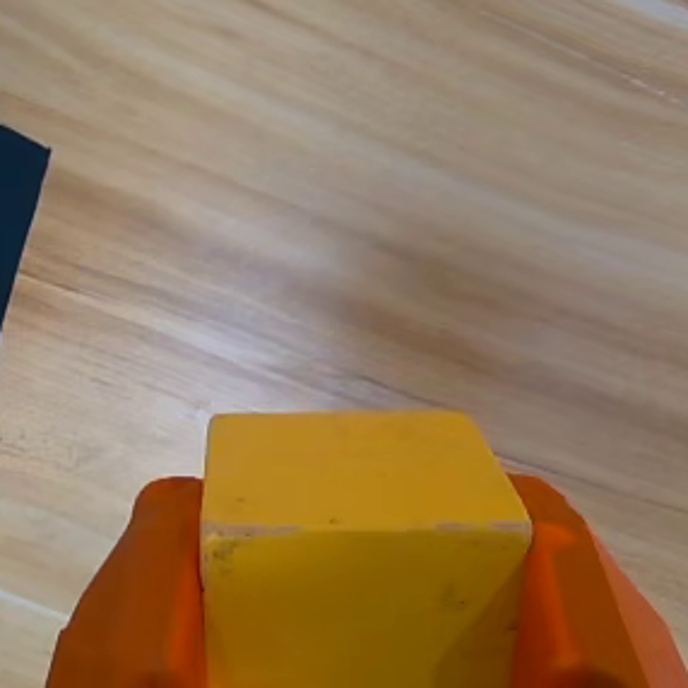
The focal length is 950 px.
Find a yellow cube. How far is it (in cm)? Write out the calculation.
Location: (366, 535)
Edges: (203, 579), (520, 574)
Span in the image = √((520 − 203)² + (579 − 574)²) = 317 px
True span ≈ 4.2 cm
Distance from the camera = focal length × true span / span in the image = 950 × 4.2 / 317 = 12.6 cm
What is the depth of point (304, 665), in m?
0.13
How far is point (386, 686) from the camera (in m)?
0.13
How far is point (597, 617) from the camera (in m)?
0.11
